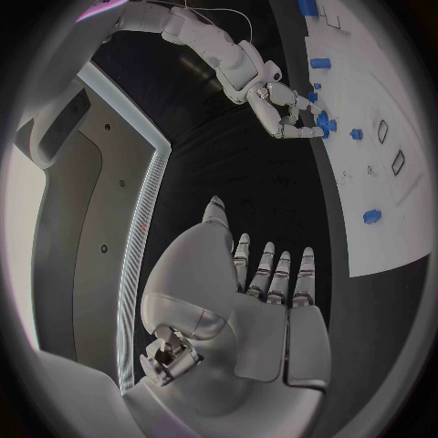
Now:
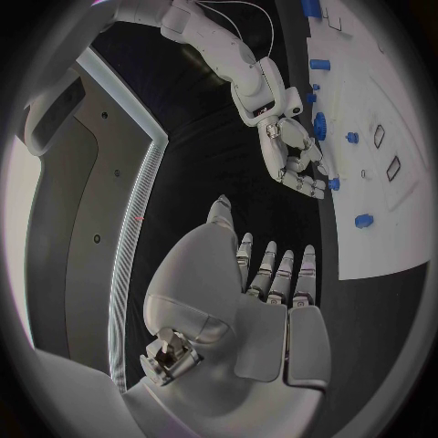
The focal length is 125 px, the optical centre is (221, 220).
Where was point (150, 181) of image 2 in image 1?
[154, 189]
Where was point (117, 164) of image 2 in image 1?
[121, 175]
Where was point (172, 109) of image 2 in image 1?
[173, 118]
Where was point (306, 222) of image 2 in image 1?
[313, 221]
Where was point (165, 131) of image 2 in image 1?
[168, 140]
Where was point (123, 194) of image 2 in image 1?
[129, 204]
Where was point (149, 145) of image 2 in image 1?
[152, 154]
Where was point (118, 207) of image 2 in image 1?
[124, 217]
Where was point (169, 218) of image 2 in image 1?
[175, 226]
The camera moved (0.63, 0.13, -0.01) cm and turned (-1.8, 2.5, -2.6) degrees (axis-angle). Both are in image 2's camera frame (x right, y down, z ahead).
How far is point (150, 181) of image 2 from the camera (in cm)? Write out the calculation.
In image 1: (154, 189)
Lens distortion: too large to triangulate
Estimated depth ~ 138.5 cm
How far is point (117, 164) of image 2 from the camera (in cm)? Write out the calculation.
In image 1: (121, 175)
Lens distortion: too large to triangulate
Estimated depth ~ 110.3 cm
